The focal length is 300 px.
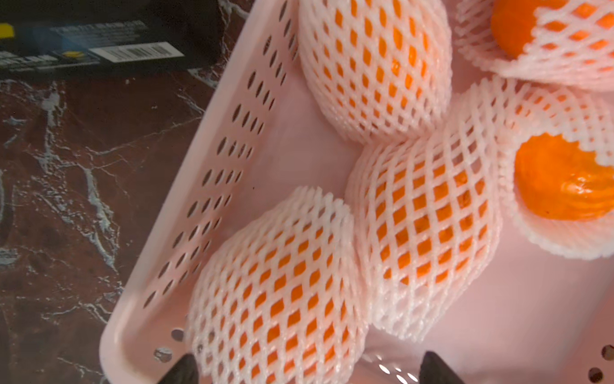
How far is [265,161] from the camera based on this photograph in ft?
0.64

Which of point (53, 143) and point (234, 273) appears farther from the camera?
point (53, 143)

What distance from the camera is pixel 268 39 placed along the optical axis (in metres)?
0.13

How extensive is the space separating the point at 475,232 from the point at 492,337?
4.40 inches

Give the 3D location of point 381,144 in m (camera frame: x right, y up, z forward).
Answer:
(0.037, 0.022, 0.149)

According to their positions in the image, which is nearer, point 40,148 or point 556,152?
point 556,152

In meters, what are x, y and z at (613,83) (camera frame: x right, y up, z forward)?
(0.136, 0.045, 0.134)

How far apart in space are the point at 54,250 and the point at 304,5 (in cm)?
22.5

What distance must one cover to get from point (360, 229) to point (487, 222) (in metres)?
0.06

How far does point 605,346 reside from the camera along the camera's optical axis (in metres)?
0.18

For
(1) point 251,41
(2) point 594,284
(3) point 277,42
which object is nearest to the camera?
(1) point 251,41

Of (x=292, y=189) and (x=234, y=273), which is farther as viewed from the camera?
(x=292, y=189)

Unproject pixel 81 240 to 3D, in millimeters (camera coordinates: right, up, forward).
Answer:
(-157, -31, 210)

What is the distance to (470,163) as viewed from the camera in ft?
0.43

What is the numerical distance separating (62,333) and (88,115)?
0.15m

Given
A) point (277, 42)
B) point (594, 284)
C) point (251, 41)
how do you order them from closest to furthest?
point (251, 41)
point (277, 42)
point (594, 284)

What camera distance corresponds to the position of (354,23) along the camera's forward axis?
0.12 metres

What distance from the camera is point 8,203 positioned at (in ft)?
0.69

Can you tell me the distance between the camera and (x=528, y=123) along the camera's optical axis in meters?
0.13

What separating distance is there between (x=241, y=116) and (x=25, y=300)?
216 millimetres

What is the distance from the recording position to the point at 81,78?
19.6 cm

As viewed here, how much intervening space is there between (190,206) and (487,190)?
0.428 feet

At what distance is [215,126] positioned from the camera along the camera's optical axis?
0.388 ft
